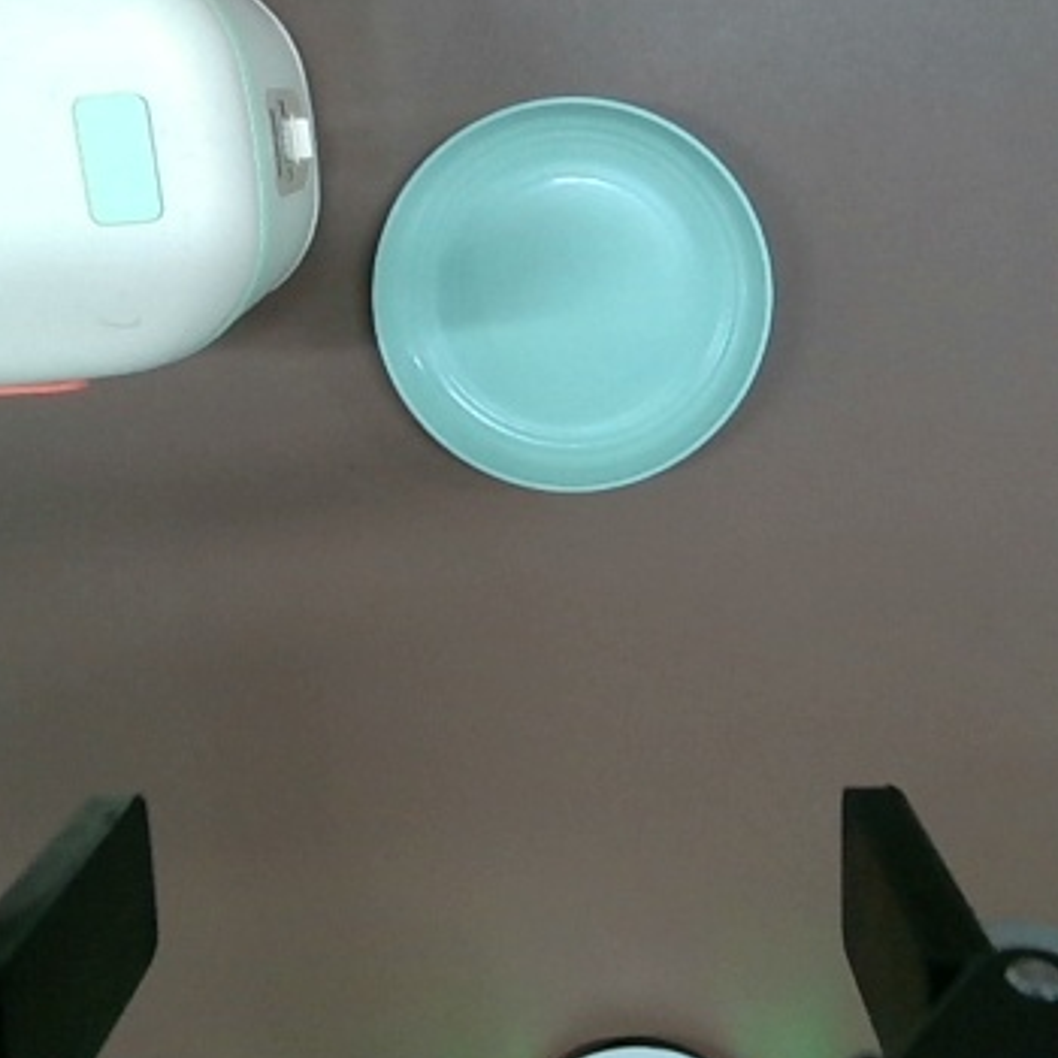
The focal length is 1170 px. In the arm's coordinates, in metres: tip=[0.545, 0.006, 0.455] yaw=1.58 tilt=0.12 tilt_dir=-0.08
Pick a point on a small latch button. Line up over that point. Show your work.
Small latch button: pixel (294, 134)
Spot straight below the gripper: (574, 267)
Gap right in the picture ≈ -0.116 m
Gap up in the picture ≈ 0.072 m
Picture right, in the arm's axes = (cos(yaw), sin(yaw)) = (cos(1.58), sin(1.58)) = (-0.009, 1.000)
Picture up, in the arm's axes = (-sin(yaw), cos(yaw)) = (-1.000, -0.009)
Move = gap right × picture right + gap up × picture up = -0.116 × (-0.009, 1.000) + 0.072 × (-1.000, -0.009) = (-0.071, -0.117) m
Target = tip + move = (0.545, 0.006) + (-0.071, -0.117) = (0.474, -0.111) m
Length of the move = √((-0.071)² + (-0.117)²) = 0.137 m
Lined up before moving (within 0.02 m)? 0.137 ≥ 0.02, so no
